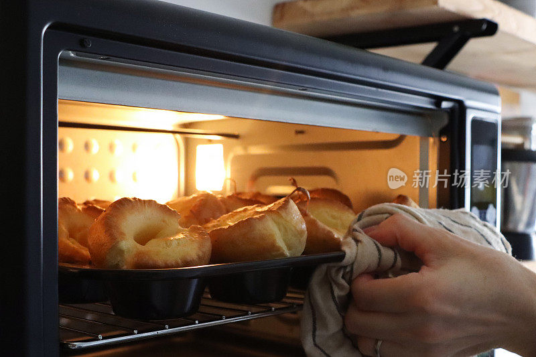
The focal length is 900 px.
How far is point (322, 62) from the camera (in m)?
0.756
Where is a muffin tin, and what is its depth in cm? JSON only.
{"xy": [181, 286], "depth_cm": 66.4}
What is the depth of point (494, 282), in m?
0.768
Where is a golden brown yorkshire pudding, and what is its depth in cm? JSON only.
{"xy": [146, 238], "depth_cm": 69.5}
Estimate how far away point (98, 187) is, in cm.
91.9
